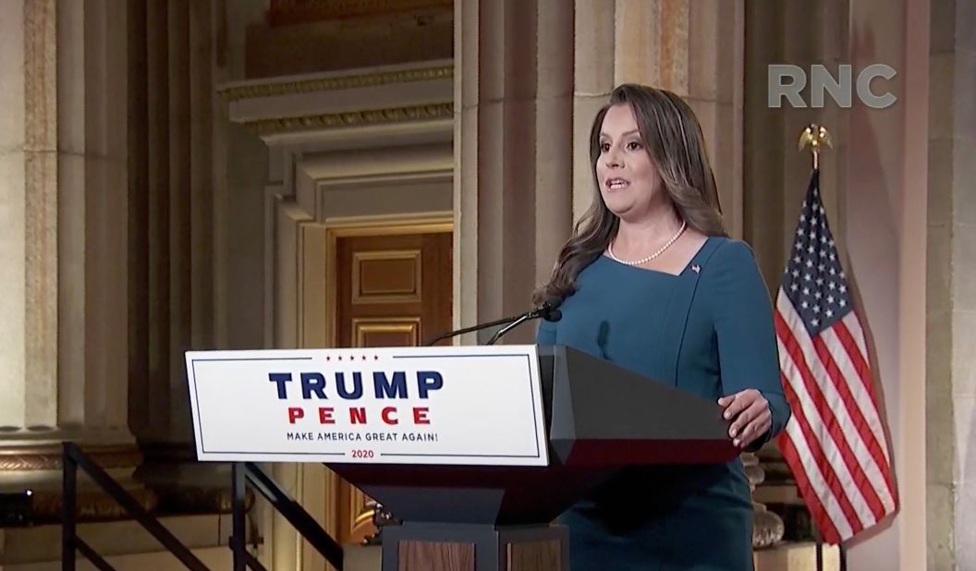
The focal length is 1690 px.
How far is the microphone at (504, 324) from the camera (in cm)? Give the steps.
Edge pixels: (425, 345), (559, 305)
Real span across the line of sight ≈ 22.4 cm
Span in pixels = √((559 - 425)² + (345 - 305)²) = 140 px
Distance = focal length × real span / span in pixels = 1690 × 22.4 / 140 = 270.4 cm
